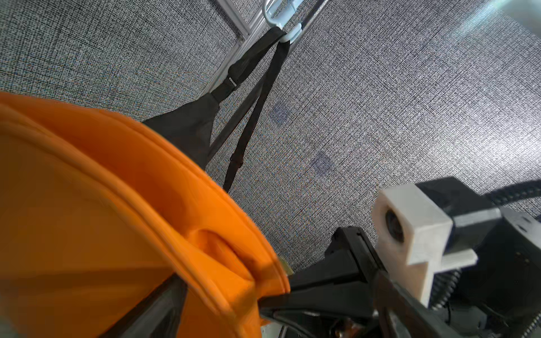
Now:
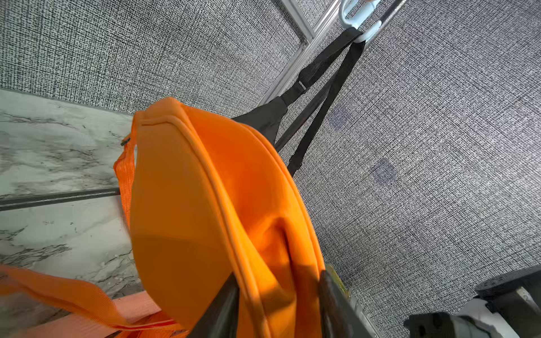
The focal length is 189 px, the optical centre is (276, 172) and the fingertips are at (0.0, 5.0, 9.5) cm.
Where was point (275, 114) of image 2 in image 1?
[206, 111]
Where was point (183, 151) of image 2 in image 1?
[47, 163]
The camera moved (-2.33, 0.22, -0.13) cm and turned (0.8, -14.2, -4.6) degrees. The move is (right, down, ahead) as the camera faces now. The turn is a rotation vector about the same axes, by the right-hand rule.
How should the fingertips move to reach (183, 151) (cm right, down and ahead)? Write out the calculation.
In image 1: (47, 163)
Lens distortion: small
Corrected for the turn = (47, 163) rotated by (-0.8, 14.2, 4.6) degrees = (138, 154)
Parallax in x = 138 - 183 = -45 px
Pixels from centre = 138 - 276 = -138 px
Depth = (focal length * move right - pixels from centre * move ahead) / parallax = (189 * (-2.33) - (-138) * (-0.13)) / (-45) = (-440.37 - 17.94) / (-45) = -458.31 / (-45) = 10.2 cm
Right of the camera = (x - centre x) * depth / focal length = (183 - 276) * 10.2 / 189 = -5.0 cm
Down from the camera = (y - centre y) * depth / focal length = (151 - 172) * 10.2 / 189 = -1.1 cm
Offset = (right, down, depth) - fingertips = (-5.0, -1.1, 10.2) - (0.0, 5.0, 9.5) = (-5.0, -6.1, 0.7) cm
Would closing now pinch that exact spot? no
